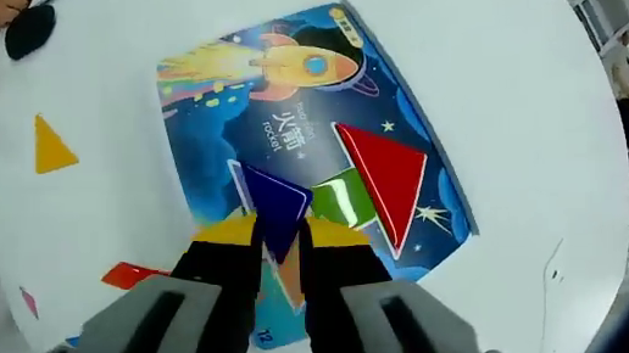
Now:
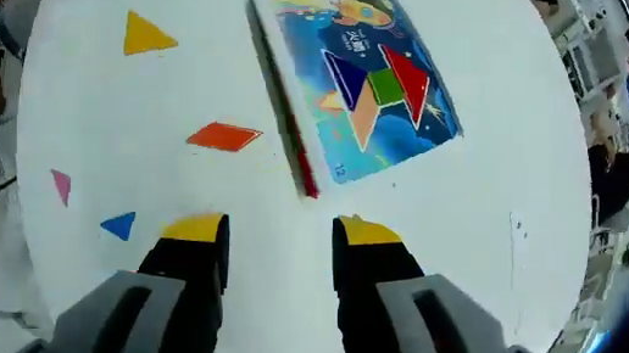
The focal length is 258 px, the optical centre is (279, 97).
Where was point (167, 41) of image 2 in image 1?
[69, 157]
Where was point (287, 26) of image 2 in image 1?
[178, 126]
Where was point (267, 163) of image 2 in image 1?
hidden
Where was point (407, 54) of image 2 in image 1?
[387, 125]
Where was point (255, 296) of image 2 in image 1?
out of view
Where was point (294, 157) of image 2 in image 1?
hidden
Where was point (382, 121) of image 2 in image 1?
hidden
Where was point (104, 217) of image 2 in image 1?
[63, 328]
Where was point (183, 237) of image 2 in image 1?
on the gripper
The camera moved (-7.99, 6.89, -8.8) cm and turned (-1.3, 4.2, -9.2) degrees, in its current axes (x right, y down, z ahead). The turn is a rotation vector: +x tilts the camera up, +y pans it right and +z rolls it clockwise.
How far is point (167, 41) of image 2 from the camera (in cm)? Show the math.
Match in image 1: (69, 157)
Lens distortion: too large to triangulate
Estimated depth ≈ 23.1 cm
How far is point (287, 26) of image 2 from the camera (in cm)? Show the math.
Match in image 1: (178, 126)
Lens distortion: small
Corrected for the turn = (178, 126) rotated by (1.3, -4.2, 9.2) degrees = (153, 102)
Parallax in x = 153 − 287 = -134 px
Pixels from centre = 153 − 279 = -126 px
Depth = (focal length × move right − pixels from centre × move ahead) / parallax = (258 × (-7.99) − (-126) × (-8.8)) / (-134) = (-2061.42 − 1108.8) / (-134) = -3170.22 / (-134) = 23.7 cm
